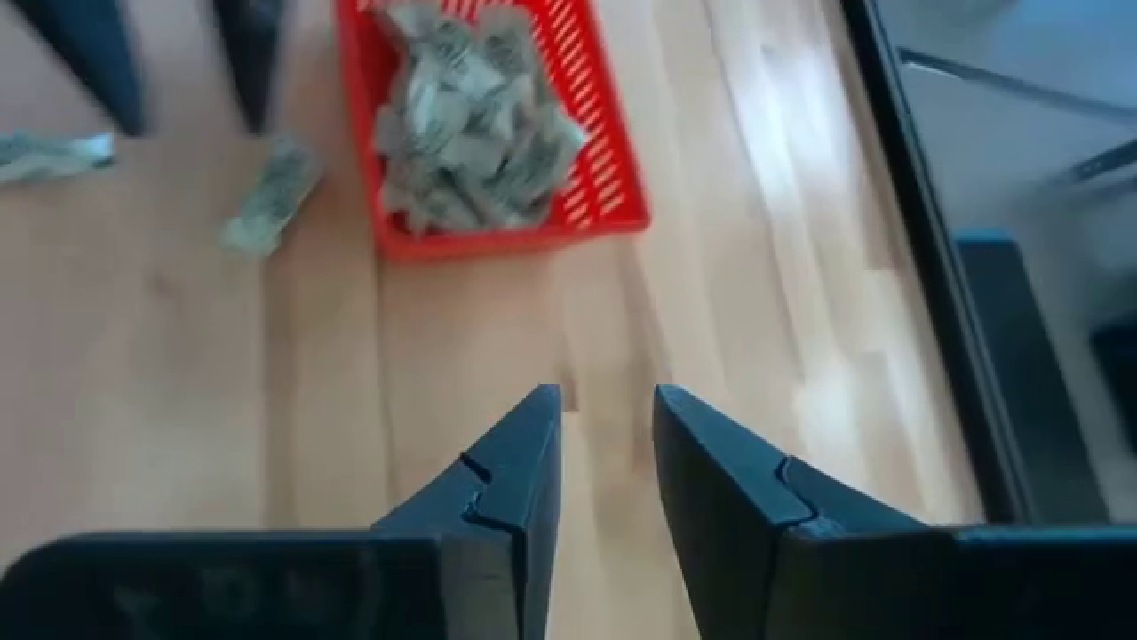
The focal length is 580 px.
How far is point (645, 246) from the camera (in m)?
0.31
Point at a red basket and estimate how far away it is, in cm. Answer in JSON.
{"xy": [597, 205], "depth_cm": 26.4}
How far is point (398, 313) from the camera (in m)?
0.24
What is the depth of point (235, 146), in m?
0.23
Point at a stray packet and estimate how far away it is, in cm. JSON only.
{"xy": [290, 176], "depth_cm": 23.2}
